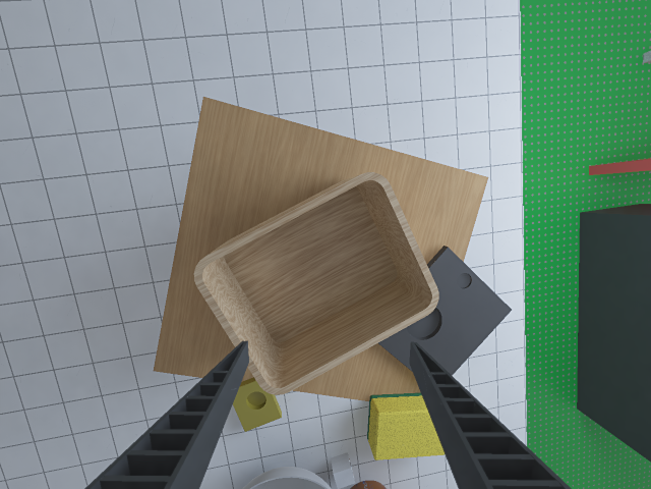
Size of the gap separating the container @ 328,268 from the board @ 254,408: 1.6 inches
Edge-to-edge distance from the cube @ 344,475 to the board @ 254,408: 4.0 inches
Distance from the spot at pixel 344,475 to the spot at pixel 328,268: 10.9 inches
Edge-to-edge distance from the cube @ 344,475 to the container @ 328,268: 7.2 inches
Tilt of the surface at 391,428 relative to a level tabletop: 0°
